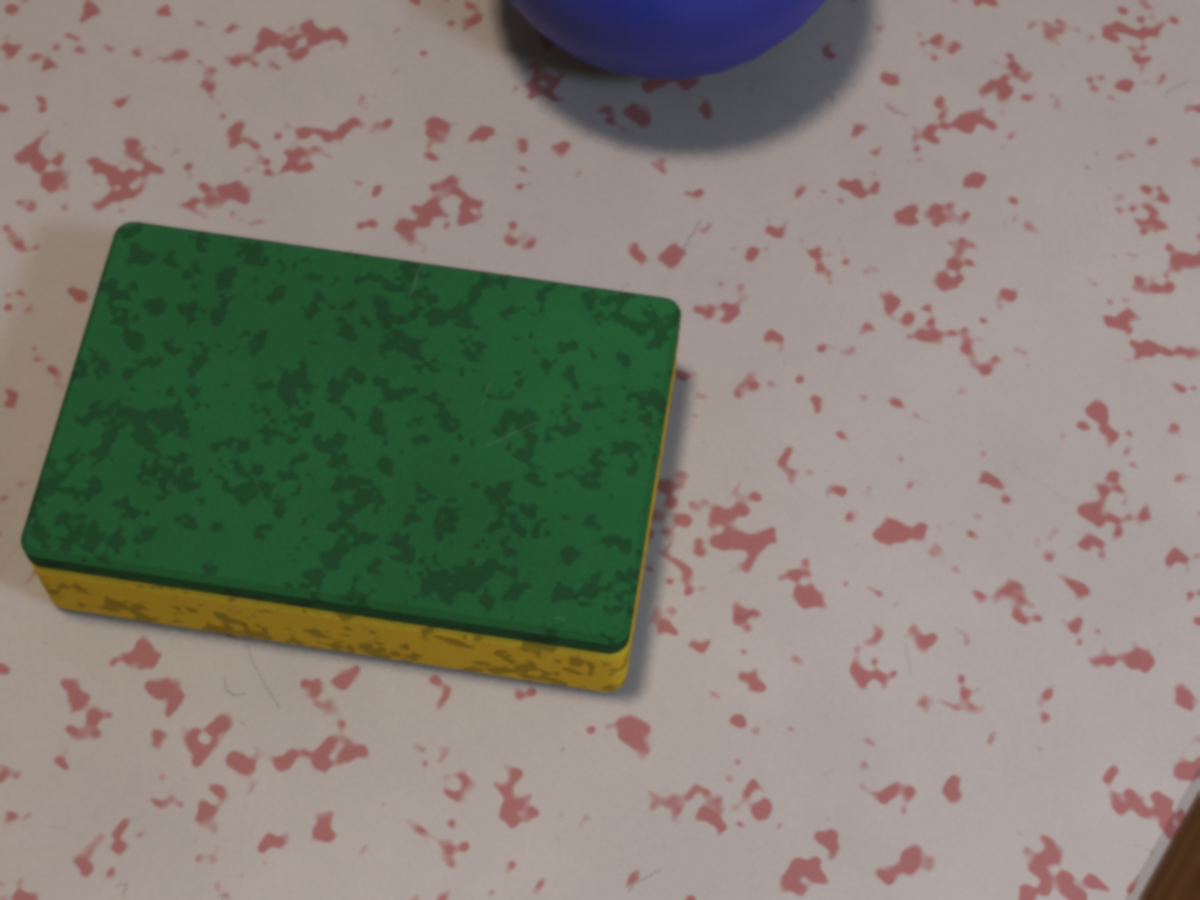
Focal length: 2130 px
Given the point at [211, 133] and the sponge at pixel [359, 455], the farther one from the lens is the point at [211, 133].
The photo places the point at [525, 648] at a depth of 13.3 inches.
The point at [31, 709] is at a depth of 13.8 inches.
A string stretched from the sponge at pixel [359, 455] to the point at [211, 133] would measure 3.5 inches.
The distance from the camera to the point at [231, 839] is 13.4 inches.
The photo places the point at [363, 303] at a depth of 14.1 inches.
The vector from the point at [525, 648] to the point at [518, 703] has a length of 0.7 inches.
